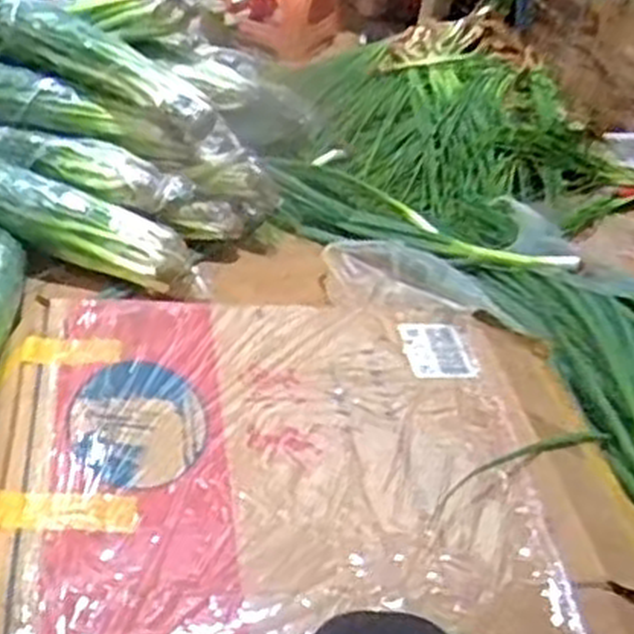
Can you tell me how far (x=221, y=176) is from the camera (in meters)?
1.538

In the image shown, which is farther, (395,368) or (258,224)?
(258,224)

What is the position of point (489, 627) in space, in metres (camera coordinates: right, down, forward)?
(0.156, 0.282, 0.833)

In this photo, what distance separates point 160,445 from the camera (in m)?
0.965

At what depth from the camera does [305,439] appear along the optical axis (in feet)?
3.283

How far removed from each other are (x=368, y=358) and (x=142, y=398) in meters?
0.295

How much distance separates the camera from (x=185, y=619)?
31.25 inches

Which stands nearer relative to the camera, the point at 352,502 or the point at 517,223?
the point at 352,502

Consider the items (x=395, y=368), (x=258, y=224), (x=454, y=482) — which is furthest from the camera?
(x=258, y=224)

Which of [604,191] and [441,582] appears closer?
[441,582]

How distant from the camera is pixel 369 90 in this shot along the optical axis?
190.9 cm

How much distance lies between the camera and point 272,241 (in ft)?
5.450

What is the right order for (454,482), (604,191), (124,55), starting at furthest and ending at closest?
(604,191) → (124,55) → (454,482)

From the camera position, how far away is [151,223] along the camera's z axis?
1.454m

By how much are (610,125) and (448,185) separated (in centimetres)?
45.8

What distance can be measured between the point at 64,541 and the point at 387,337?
0.513 metres

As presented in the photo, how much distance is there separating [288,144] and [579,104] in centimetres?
64.5

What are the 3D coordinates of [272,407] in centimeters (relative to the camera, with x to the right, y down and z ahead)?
(-5.2, 10.4, 103.8)

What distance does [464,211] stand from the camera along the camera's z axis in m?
1.767

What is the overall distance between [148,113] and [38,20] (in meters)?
0.242

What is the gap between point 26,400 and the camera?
0.990m

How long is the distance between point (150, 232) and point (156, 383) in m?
0.463

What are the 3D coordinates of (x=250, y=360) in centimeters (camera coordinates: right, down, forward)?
(-8.2, 5.4, 111.2)
